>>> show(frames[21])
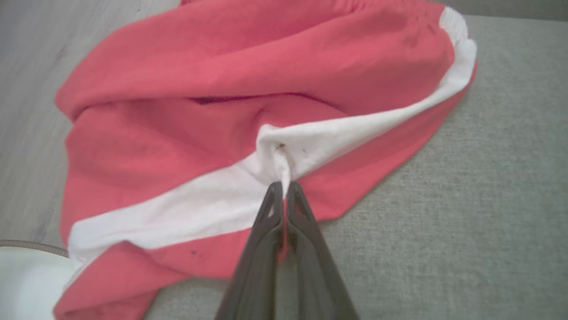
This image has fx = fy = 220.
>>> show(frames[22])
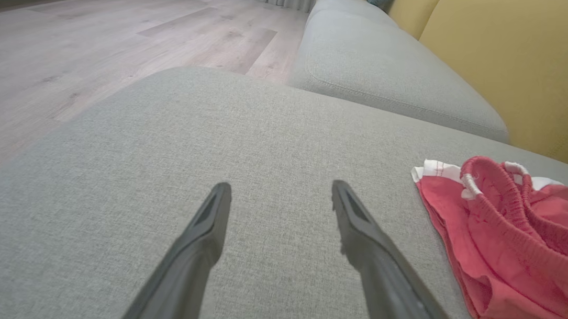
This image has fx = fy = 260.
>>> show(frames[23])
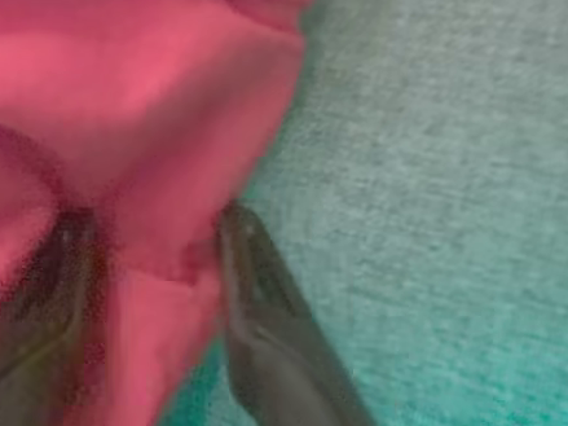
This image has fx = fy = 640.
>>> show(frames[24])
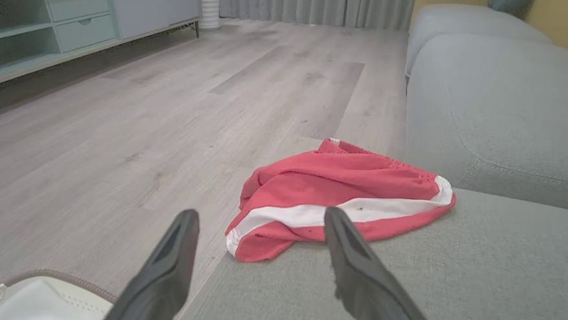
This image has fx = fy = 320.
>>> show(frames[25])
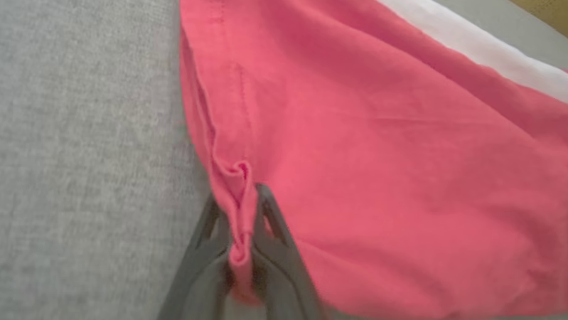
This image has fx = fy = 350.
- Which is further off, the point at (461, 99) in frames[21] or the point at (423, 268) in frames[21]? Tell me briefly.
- the point at (461, 99) in frames[21]
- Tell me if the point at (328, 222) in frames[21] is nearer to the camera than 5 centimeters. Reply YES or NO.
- NO
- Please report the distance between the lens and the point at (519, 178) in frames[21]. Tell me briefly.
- Somewhere near 9 centimeters.
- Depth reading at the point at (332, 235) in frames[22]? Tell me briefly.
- Around 20 centimeters.
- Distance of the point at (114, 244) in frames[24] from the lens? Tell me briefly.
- The point at (114, 244) in frames[24] sits about 76 centimeters away.
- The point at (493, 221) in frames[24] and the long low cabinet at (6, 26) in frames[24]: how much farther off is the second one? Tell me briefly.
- 114 centimeters more distance.
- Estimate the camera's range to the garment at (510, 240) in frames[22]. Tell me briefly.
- That's 17 centimeters.
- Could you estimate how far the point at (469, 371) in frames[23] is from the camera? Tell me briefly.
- Estimated at 9 centimeters.
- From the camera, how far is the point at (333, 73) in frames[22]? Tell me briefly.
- Its depth is about 61 centimeters.
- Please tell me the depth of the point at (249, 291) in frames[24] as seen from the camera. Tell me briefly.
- Close to 27 centimeters.
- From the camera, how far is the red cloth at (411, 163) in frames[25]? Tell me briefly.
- About 14 centimeters.
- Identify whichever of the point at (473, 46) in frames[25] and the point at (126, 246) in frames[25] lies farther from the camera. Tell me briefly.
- The more distant is the point at (473, 46) in frames[25].
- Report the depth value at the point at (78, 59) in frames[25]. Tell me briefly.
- Approximately 11 centimeters.
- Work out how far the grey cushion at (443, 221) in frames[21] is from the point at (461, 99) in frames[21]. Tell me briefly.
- It comes to 6 centimeters.
